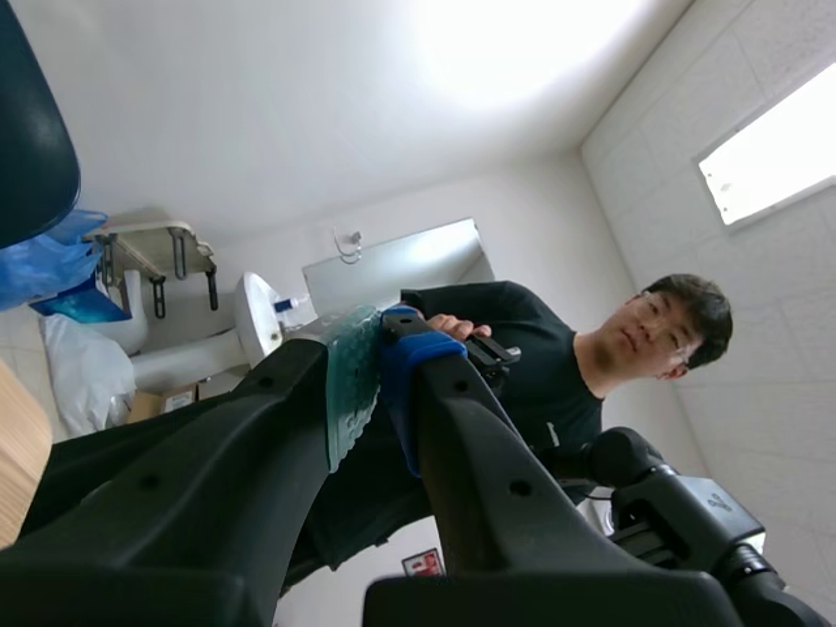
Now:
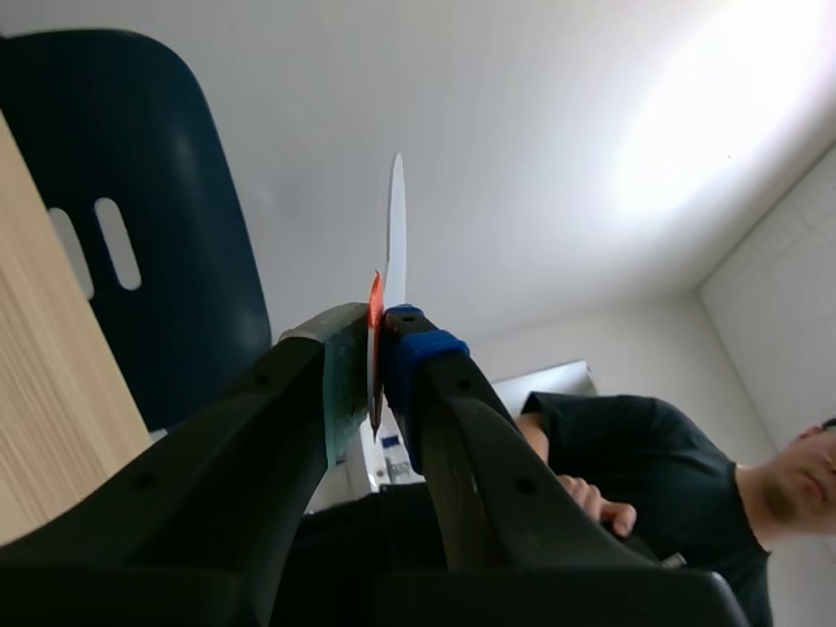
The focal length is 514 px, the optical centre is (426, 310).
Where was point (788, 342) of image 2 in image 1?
[650, 195]
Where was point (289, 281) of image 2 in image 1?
[141, 134]
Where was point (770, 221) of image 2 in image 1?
[642, 73]
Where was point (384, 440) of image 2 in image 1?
[275, 307]
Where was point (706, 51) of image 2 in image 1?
out of view
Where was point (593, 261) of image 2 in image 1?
[474, 115]
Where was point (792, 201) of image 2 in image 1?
[662, 52]
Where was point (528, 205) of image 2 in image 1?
[400, 47]
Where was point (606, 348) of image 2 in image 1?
[491, 207]
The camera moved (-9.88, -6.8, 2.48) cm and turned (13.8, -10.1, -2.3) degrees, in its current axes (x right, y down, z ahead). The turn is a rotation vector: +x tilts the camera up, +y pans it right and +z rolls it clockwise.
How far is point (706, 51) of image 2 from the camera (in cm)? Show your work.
Same point in image 1: out of view, so can't triangulate
Depth ≈ 122.3 cm
